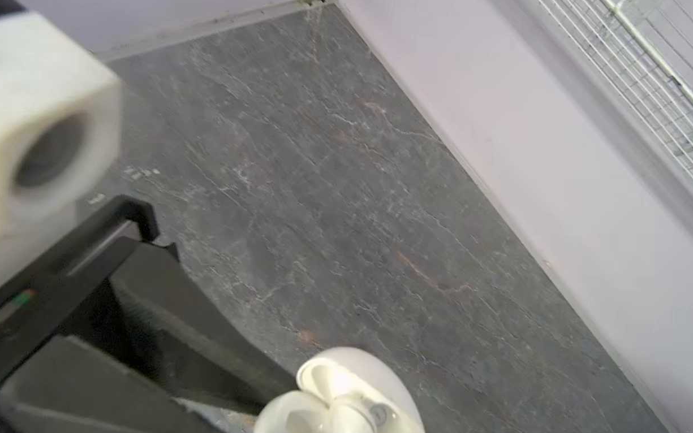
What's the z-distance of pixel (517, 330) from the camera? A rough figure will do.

52 centimeters, roughly.

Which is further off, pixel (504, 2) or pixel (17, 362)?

The farther one is pixel (504, 2).

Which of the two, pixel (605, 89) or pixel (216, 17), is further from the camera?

It's pixel (216, 17).

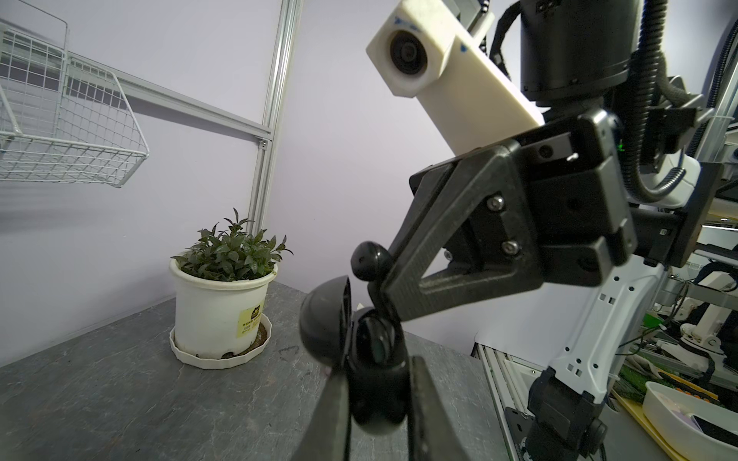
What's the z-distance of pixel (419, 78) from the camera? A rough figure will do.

11 centimeters, roughly.

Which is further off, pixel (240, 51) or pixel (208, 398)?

The farther one is pixel (240, 51).

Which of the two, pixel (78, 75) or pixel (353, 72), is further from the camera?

It's pixel (353, 72).

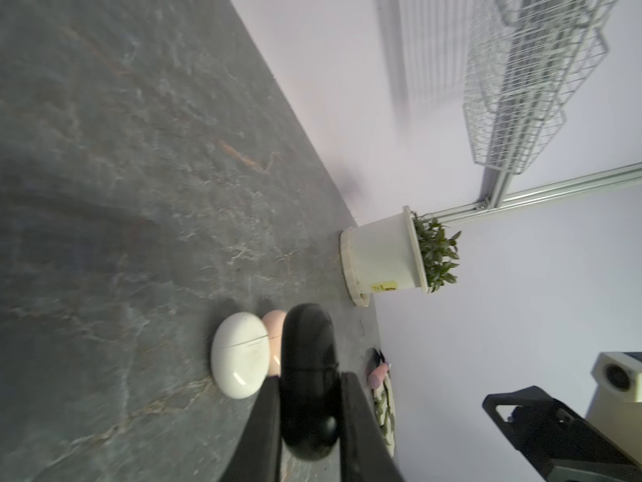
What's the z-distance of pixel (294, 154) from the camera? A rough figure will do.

40 centimeters, roughly.

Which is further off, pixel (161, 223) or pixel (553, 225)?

The farther one is pixel (553, 225).

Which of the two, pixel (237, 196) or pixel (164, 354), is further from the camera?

It's pixel (237, 196).

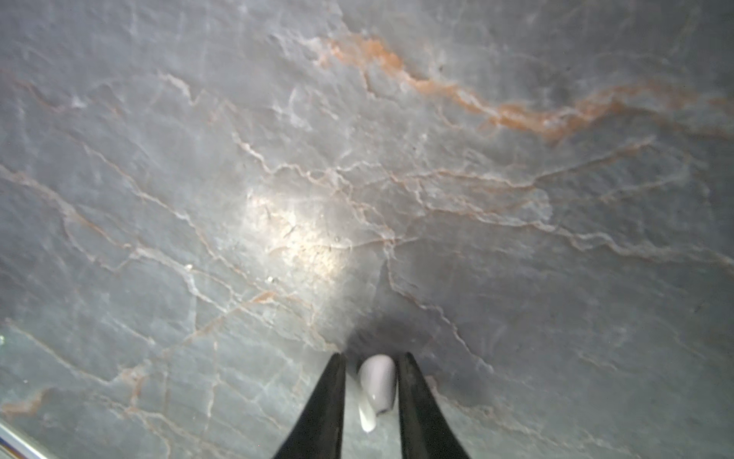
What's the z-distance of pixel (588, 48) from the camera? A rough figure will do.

7 centimeters, roughly.

